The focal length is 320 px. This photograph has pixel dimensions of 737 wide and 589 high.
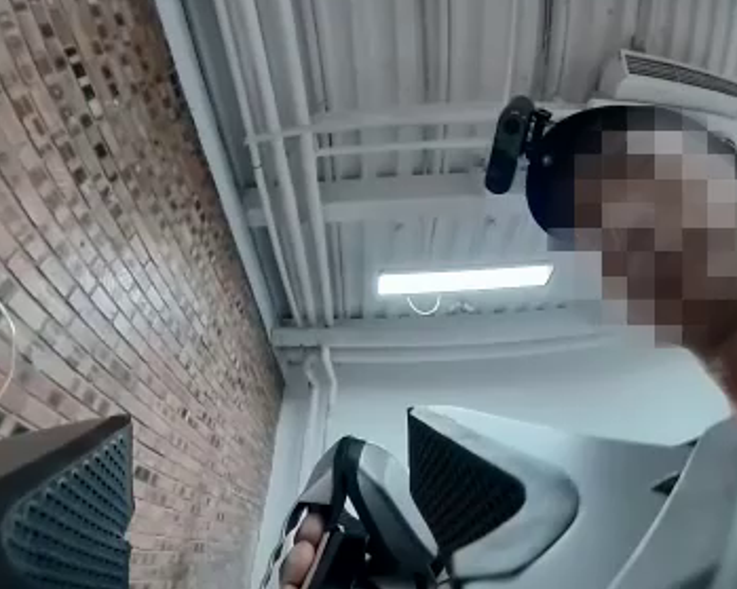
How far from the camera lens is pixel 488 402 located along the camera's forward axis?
10.181 ft

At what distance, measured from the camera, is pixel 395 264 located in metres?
2.801

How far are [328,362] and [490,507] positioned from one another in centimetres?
262.2

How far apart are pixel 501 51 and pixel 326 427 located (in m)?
3.047

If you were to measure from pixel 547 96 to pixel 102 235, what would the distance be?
8.267 feet

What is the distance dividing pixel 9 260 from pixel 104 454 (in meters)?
0.747

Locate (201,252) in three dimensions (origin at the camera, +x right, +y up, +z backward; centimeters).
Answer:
(-77.9, 19.1, -134.9)

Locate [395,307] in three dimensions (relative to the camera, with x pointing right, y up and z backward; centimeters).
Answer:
(26.9, -12.4, -320.9)

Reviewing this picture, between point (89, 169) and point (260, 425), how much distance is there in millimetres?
2203

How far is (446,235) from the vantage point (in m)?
2.604

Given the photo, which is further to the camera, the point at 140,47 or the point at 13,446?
the point at 140,47

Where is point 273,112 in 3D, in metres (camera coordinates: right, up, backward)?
(-0.425, 0.887, -1.344)

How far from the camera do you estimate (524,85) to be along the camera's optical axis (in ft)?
5.795

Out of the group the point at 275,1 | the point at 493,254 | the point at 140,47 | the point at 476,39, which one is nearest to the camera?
the point at 140,47

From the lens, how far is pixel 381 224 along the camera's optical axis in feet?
8.143

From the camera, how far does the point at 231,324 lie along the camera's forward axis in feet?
5.704

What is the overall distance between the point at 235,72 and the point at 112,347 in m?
1.306

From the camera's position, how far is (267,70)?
1188 millimetres

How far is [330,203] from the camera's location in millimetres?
2052

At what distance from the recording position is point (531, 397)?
123.92 inches

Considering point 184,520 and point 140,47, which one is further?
point 184,520

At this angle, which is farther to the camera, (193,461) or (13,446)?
(193,461)

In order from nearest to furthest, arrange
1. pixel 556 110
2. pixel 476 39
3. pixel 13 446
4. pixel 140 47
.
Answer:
pixel 13 446
pixel 140 47
pixel 476 39
pixel 556 110
